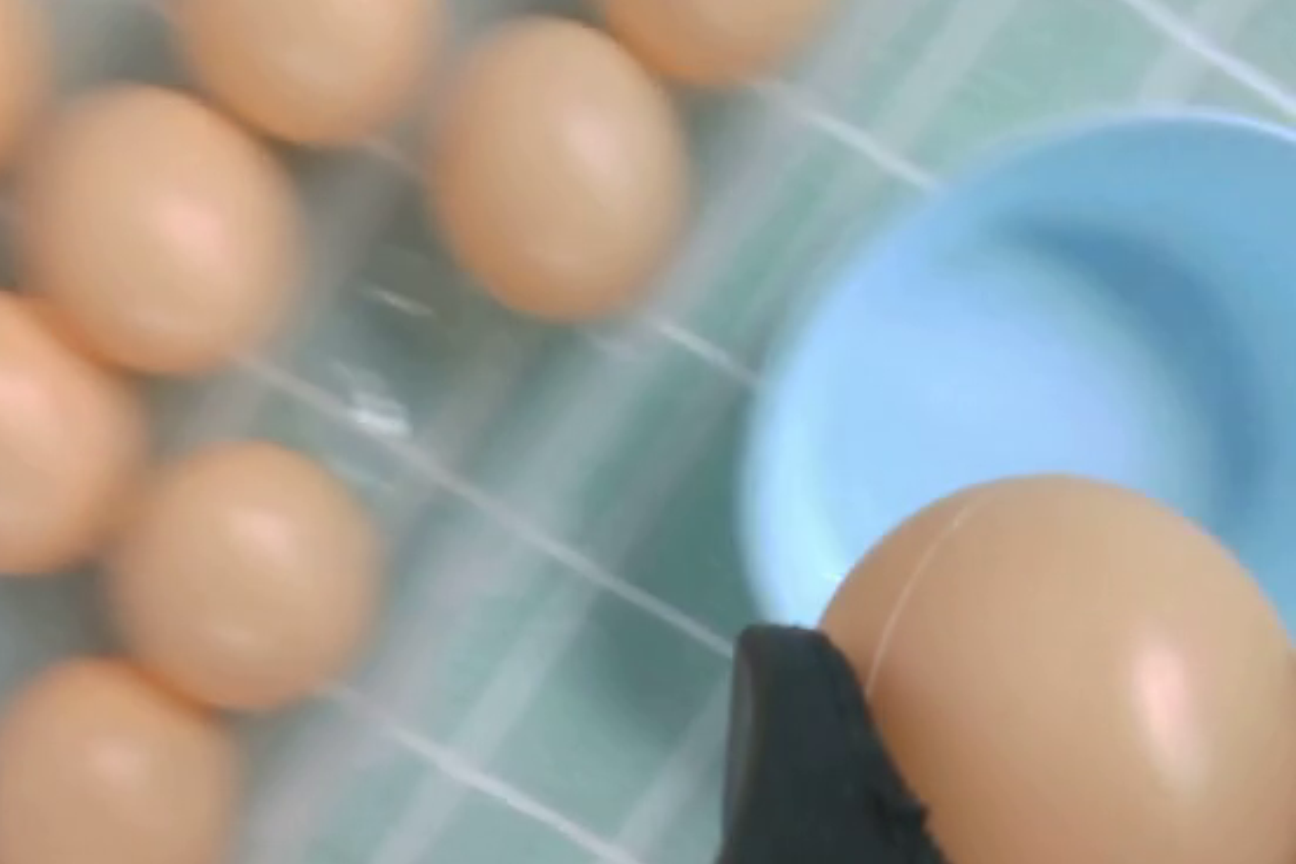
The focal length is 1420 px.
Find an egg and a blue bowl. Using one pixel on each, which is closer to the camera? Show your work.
Egg: at (557, 151), depth: about 23.2 cm
Blue bowl: at (1078, 311), depth: about 26.1 cm
Depths: 23.2 < 26.1
Answer: egg
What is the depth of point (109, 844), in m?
0.241
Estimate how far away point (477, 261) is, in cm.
24.7
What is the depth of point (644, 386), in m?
0.271
